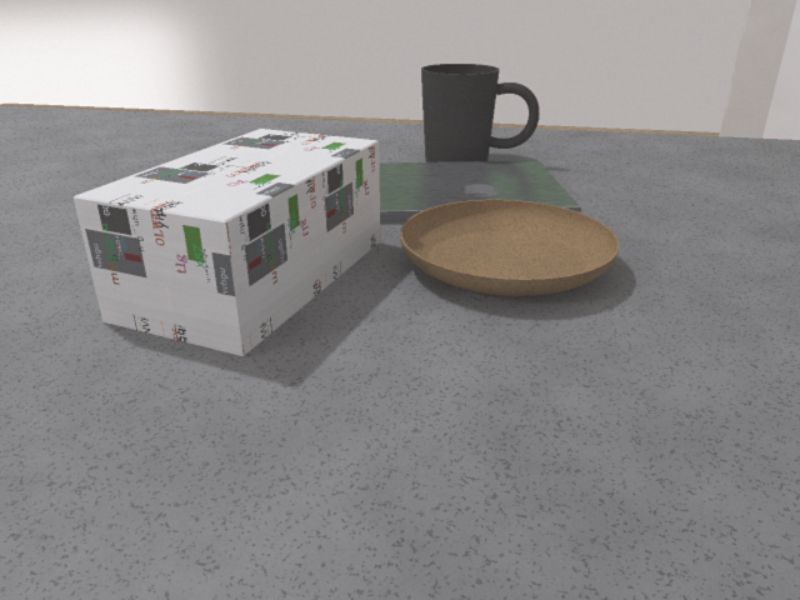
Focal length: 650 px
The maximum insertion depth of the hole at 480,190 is 0.8 centimetres.
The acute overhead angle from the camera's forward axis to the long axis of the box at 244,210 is 23°.
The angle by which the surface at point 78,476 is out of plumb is 90°.
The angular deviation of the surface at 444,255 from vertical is 90°.
